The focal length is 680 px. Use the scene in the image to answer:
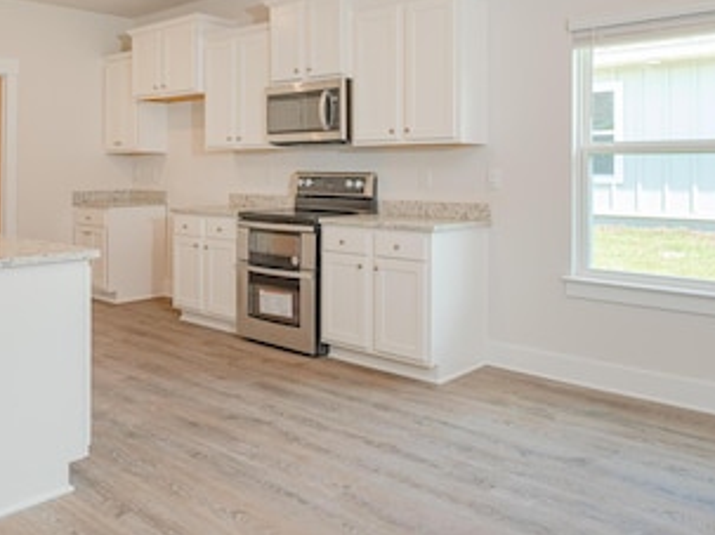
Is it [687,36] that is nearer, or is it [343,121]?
[687,36]

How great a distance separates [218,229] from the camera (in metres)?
4.99

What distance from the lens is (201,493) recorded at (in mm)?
2631

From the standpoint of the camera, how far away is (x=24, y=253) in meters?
2.42

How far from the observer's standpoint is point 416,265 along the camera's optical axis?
3.92 m

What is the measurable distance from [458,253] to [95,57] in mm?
4211

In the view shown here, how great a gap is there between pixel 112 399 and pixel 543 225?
8.38 ft

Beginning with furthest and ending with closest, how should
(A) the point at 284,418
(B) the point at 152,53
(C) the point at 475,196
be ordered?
(B) the point at 152,53 > (C) the point at 475,196 > (A) the point at 284,418

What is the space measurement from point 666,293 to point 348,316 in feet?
5.80

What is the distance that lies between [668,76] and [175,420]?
305 cm

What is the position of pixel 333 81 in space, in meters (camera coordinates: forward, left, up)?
(4.39, 0.16, 1.24)

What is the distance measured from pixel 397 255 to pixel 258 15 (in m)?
2.57

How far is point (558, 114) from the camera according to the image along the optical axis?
3.88 m

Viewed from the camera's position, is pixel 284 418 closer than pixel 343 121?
Yes

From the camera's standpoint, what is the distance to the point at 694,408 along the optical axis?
142 inches

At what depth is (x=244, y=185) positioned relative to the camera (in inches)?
221

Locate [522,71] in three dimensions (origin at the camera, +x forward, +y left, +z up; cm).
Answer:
(397, -97, 117)

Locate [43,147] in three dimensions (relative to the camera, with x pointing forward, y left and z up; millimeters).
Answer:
(5920, 2835, 1090)

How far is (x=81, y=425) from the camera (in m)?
2.64

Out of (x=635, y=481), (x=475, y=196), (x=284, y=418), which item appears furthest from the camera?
(x=475, y=196)

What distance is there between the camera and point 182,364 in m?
4.23

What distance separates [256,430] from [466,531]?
1161 millimetres
